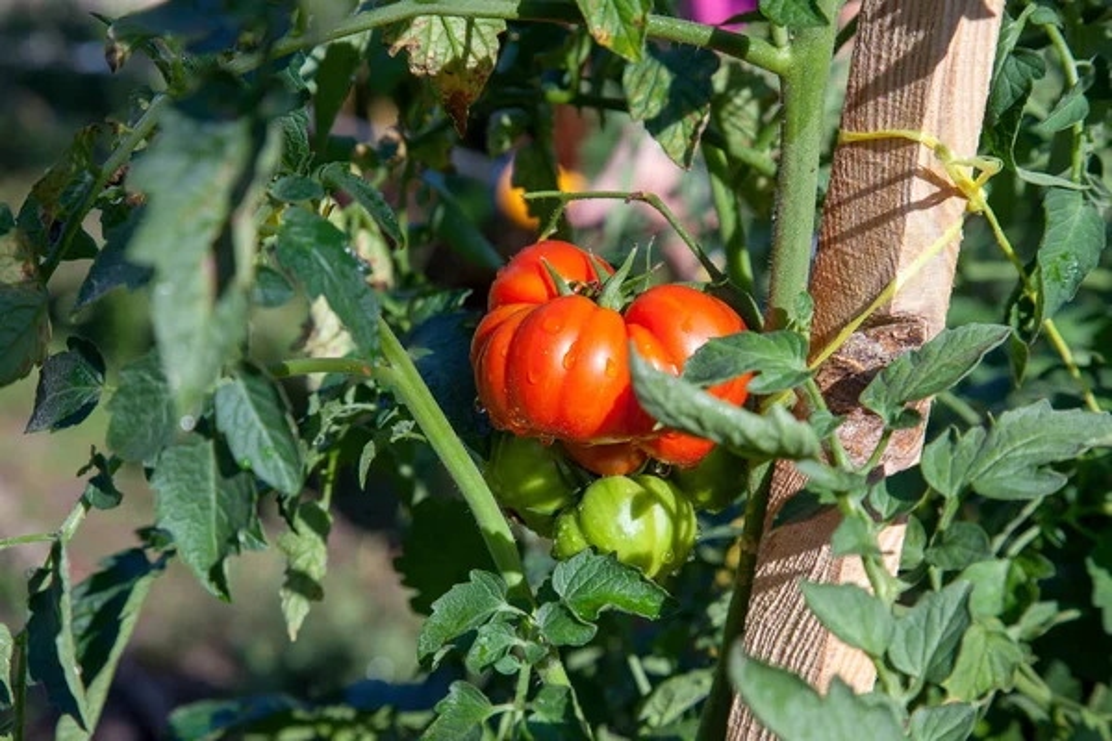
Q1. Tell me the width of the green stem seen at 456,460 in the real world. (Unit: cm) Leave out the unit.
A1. 0.9

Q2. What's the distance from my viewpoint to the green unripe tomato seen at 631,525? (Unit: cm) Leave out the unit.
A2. 66.0

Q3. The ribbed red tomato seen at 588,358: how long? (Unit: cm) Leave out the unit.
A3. 9.7

